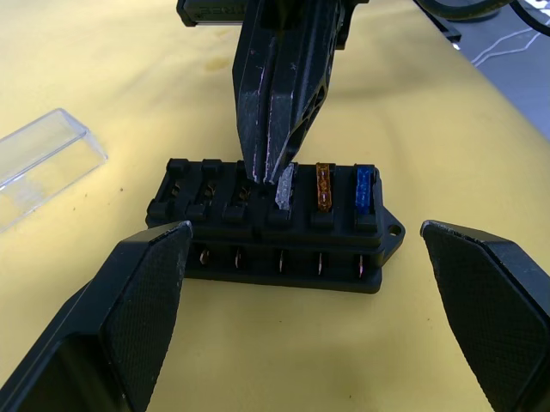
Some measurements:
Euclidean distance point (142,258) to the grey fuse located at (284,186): 3 inches
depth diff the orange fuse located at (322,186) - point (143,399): 2 inches
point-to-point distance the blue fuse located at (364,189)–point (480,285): 2 inches
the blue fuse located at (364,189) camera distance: 5 inches
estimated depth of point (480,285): 3 inches
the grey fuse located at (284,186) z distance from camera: 5 inches
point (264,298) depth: 5 inches
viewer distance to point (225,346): 5 inches
